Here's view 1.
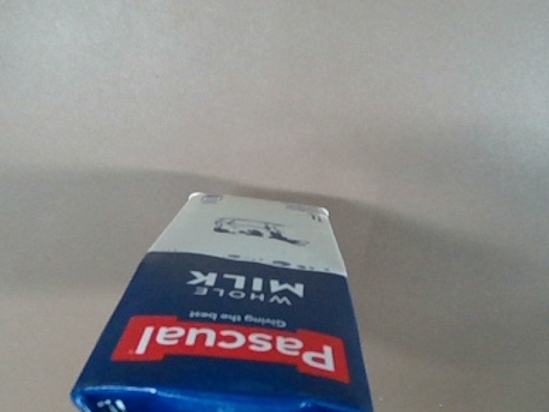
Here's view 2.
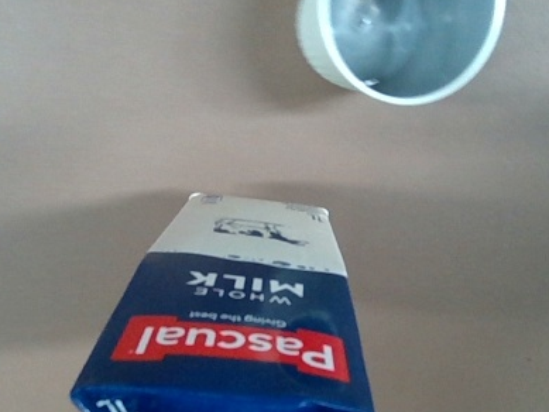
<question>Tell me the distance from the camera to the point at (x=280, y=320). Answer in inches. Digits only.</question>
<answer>5.4</answer>
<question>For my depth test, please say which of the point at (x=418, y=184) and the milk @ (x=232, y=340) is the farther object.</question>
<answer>point at (x=418, y=184)</answer>
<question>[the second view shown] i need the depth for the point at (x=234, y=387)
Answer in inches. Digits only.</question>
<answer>4.3</answer>
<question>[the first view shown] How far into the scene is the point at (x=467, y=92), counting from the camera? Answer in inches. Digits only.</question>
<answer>14.0</answer>
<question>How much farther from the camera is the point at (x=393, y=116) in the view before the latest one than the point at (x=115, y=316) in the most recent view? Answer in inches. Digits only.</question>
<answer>8.9</answer>
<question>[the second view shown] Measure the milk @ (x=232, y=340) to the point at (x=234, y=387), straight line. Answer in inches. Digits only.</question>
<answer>0.7</answer>
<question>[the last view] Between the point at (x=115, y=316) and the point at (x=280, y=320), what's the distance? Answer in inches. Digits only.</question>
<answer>1.6</answer>
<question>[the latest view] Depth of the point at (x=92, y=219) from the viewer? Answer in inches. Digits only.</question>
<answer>14.0</answer>
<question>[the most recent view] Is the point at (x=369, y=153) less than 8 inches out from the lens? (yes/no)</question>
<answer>no</answer>
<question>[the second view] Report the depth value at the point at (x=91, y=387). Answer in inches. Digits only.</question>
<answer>4.3</answer>
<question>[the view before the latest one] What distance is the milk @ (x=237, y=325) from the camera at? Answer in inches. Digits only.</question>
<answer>5.3</answer>
